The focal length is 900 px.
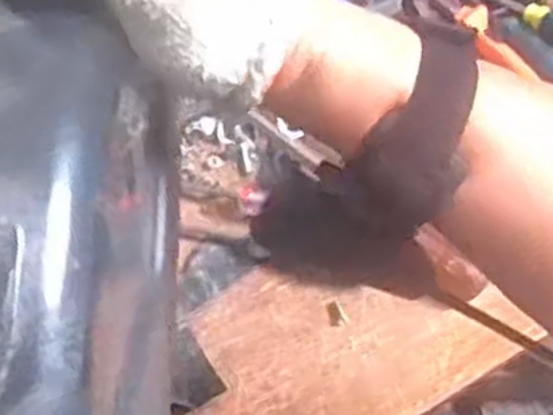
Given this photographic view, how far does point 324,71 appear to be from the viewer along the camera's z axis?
0.29 meters

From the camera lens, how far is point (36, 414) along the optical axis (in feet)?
0.73

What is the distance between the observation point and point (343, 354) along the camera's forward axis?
1.784 ft

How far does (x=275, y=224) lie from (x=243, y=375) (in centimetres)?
20.3

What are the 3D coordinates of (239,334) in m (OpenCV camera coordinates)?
(-0.021, 0.076, 0.557)

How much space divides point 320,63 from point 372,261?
0.09 metres

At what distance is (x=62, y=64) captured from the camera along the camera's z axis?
0.26 meters

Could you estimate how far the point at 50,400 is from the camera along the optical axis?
0.23 m

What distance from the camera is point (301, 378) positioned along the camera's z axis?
53.7cm

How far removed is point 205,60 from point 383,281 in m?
0.12

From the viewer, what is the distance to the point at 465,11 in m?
0.66

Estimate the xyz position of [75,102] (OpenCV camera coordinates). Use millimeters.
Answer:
(-56, -30, 261)

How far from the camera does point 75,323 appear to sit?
23.3cm

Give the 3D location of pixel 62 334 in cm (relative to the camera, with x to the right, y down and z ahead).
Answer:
(-5.1, 3.0, 23.0)

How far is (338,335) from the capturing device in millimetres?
550

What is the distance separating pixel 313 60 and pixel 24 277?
11.8cm
